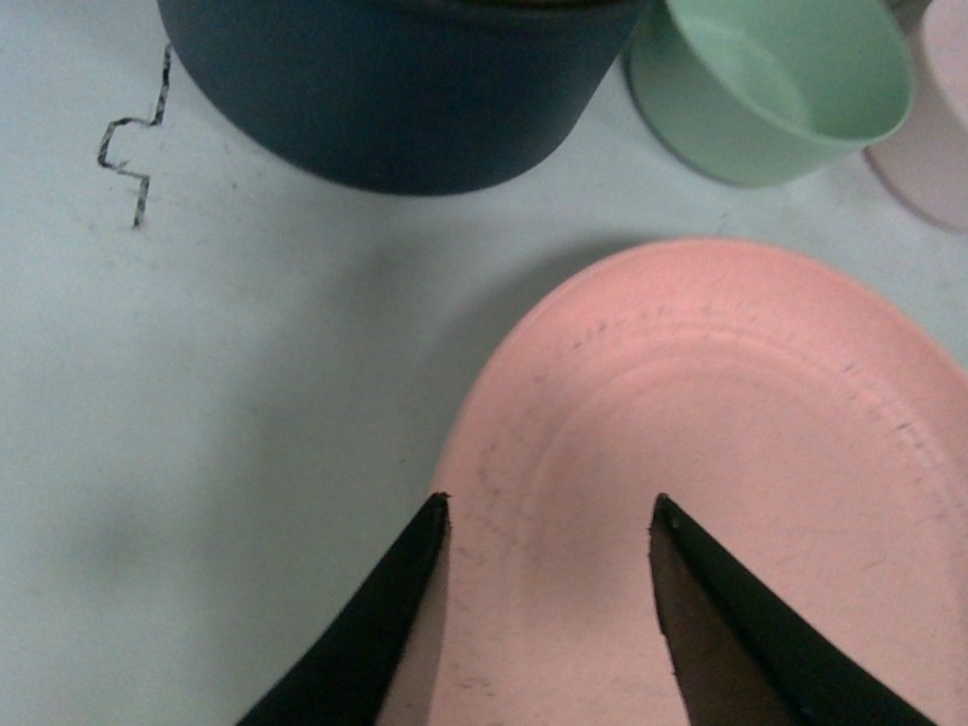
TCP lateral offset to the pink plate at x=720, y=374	75 mm to the right
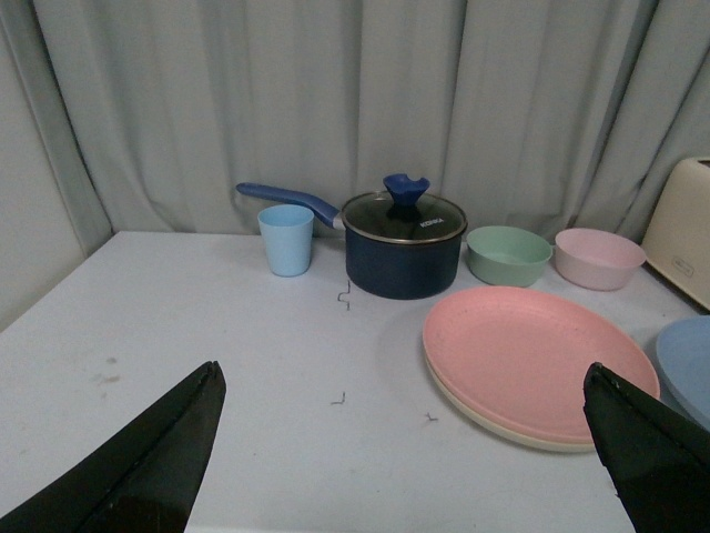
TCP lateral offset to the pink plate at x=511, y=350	165 mm to the right
